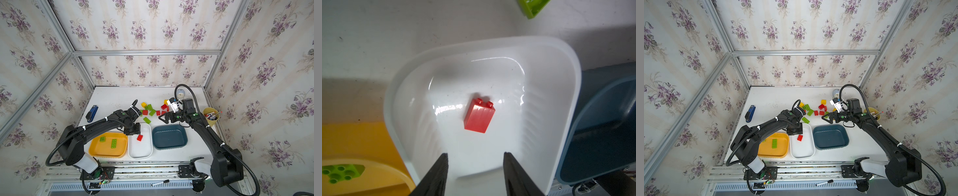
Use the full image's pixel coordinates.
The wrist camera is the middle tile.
Quick one: depth of the white tray @ (573, 85)?
[1] 10 cm
[2] 3 cm
[3] 5 cm
[4] 18 cm
1
What depth would a depth sensor at the camera report for the point at (558, 111)?
[1] 20 cm
[2] 7 cm
[3] 4 cm
[4] 12 cm
4
From where this photo was taken, how far away is the point at (454, 121)?
[1] 34 cm
[2] 4 cm
[3] 16 cm
[4] 8 cm
3
Relative to the camera, is the point at (481, 180) nearer than the point at (390, 69)?
[1] No
[2] Yes
1
Which of these is closer to the viewer: the point at (532, 188) or the point at (441, 95)?
[1] the point at (532, 188)
[2] the point at (441, 95)
1
At what distance from the camera does the point at (563, 121) appear?
[1] 25 cm
[2] 12 cm
2
